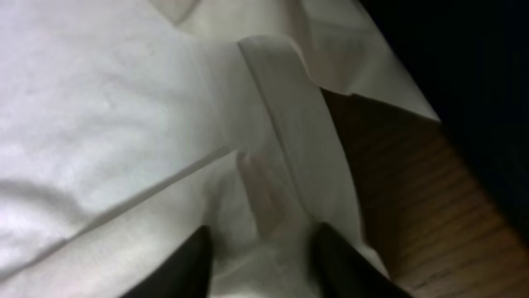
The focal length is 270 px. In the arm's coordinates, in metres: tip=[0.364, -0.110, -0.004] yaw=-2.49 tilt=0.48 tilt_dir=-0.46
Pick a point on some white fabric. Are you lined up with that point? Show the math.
White fabric: pixel (131, 98)
Spot straight below the gripper: (264, 242)
Gap right in the image ≈ -0.060 m
Gap up in the image ≈ 0.056 m
Image right, in the arm's axes = (cos(yaw), sin(yaw)) = (cos(-2.49), sin(-2.49)) = (-0.795, -0.606)
Image up, in the arm's axes = (-sin(yaw), cos(yaw)) = (0.606, -0.795)
Move = gap right * image right + gap up * image up = -0.060 * (-0.795, -0.606) + 0.056 * (0.606, -0.795) = (0.082, -0.008) m
Target = tip + move = (0.364, -0.110) + (0.082, -0.008) = (0.446, -0.118) m
Distance to move = sqrt(0.082^2 + (-0.008)^2) = 0.082 m
Lined up (within 0.02 m)? 0.082 >= 0.02, so no
